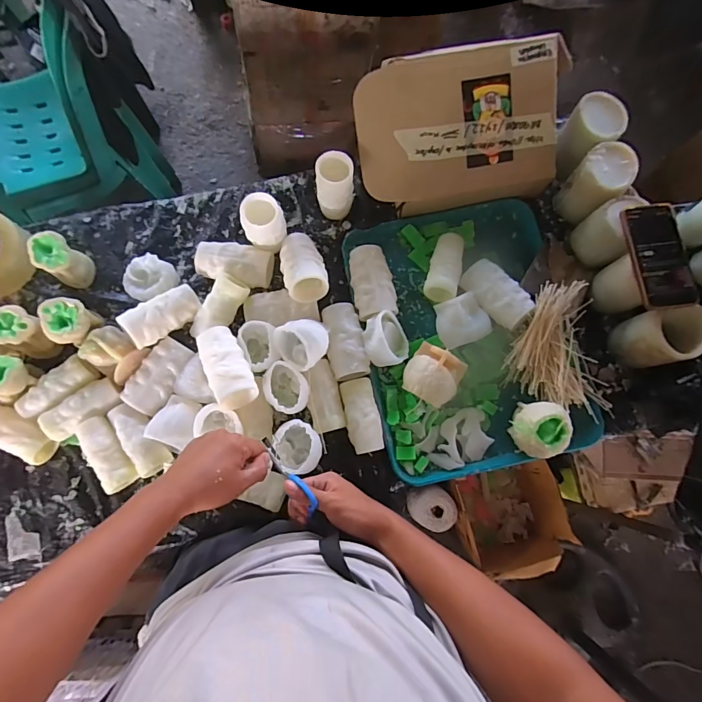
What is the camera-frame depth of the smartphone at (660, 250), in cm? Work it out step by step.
Opposite edges: (642, 205), (674, 307)
Real size parallel to the image plane ≈ 15.5 cm
Apparent size = √((674 − 642)² + (307 − 205)²) = 107 px
Focal length ≈ 410 px
Distance from the camera = focal length × real size ÷ apparent size = 410 × 15.5 ÷ 107 = 59.4 cm
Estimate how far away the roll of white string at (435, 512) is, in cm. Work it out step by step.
Opposite edges: (407, 509), (457, 509)
Real size parallel to the image plane ≈ 14.6 cm
Apparent size = 457 − 407 = 50 px
Distance from the camera = focal length × real size ÷ apparent size = 410 × 14.6 ÷ 50 = 119.7 cm
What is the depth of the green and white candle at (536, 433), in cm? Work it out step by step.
Opposite edges: (507, 429), (573, 429)
Real size parallel to the image plane ≈ 9.7 cm
Apparent size = 573 − 507 = 66 px
Distance from the camera = focal length × real size ÷ apparent size = 410 × 9.7 ÷ 66 = 60.3 cm
